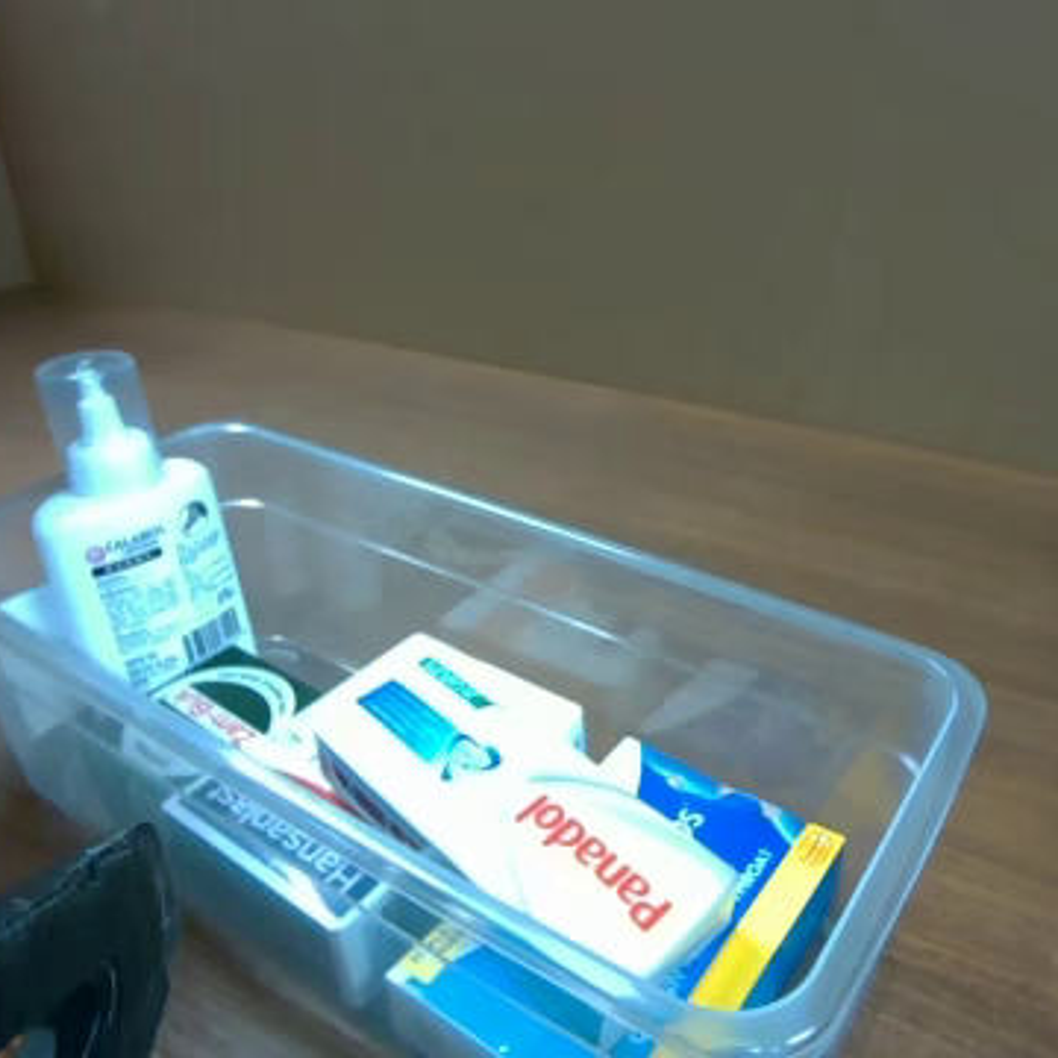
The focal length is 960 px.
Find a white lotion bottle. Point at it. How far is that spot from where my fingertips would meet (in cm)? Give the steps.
Where the fingertips would meet: pixel (653, 875), depth: about 9.5 cm
White lotion bottle: pixel (130, 533), depth: about 32.9 cm
Forward = object depth - fingertip depth = 32.9 - 9.5 = 23.4 cm
Right of the fingertips: about -18.2 cm
Down from the fingertips: about -3.2 cm
Total distance = sqrt(forward^2 + right^2 + down^2) = sqrt(23.4^2 + (-18.2)^2 + (-3.2)^2) = 29.8 cm
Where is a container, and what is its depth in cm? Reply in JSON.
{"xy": [803, 706], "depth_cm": 28.4}
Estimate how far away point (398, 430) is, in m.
0.63
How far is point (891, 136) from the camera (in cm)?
54.3
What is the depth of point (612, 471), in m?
0.58
